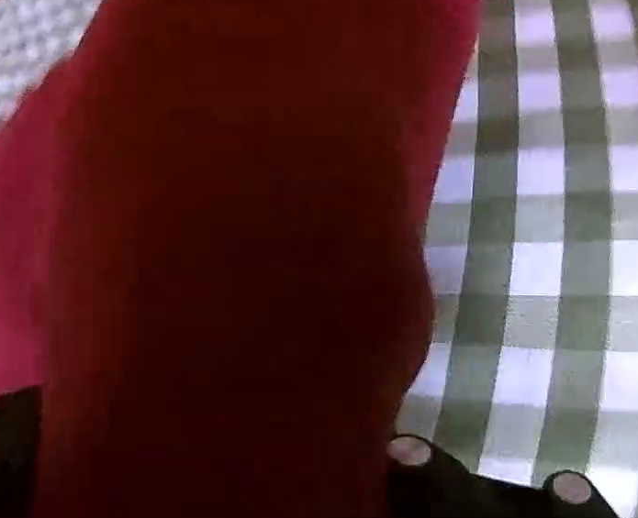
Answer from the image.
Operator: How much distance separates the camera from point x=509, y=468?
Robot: Somewhere near 5.9 in.
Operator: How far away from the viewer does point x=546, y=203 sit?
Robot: It's about 6.9 in away.
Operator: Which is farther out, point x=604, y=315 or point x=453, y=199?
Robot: Point x=453, y=199 is the more distant one.
